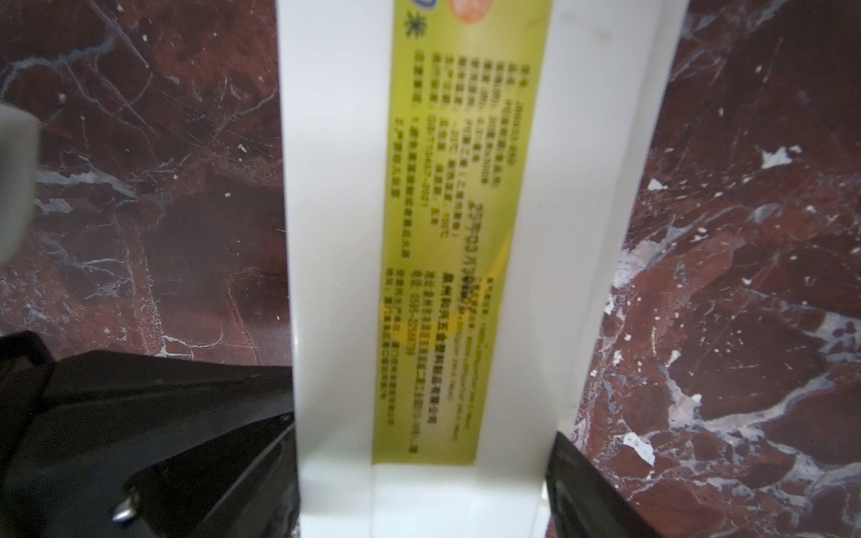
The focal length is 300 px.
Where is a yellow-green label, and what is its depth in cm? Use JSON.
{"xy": [467, 45], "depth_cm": 6.2}
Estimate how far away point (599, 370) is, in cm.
17.4
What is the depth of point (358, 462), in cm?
8.9
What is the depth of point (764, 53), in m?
0.127
